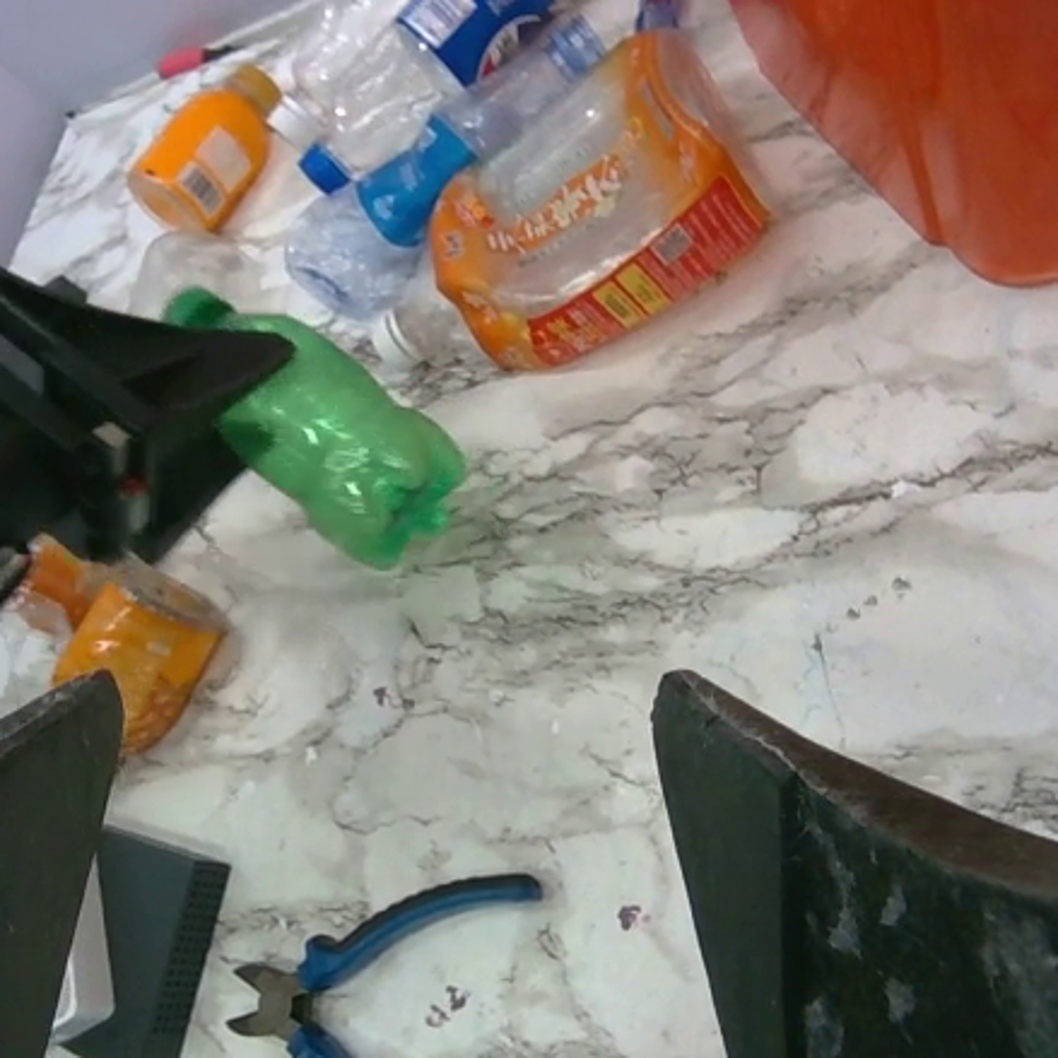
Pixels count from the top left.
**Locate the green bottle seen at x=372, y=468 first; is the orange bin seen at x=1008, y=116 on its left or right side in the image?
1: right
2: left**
1: right

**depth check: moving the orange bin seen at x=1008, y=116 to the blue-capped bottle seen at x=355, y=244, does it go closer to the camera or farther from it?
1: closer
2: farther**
2: farther

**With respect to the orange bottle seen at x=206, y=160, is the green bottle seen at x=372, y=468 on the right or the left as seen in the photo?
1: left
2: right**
2: right

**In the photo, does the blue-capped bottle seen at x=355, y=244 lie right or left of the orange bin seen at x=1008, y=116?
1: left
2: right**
1: left

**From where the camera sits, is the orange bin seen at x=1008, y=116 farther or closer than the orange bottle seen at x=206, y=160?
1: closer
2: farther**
1: closer

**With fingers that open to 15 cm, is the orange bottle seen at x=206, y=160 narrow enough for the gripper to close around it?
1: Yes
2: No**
1: Yes

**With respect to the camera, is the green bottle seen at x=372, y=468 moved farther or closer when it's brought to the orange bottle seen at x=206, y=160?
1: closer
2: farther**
2: farther

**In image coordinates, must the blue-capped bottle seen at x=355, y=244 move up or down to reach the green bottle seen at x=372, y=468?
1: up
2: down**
2: down

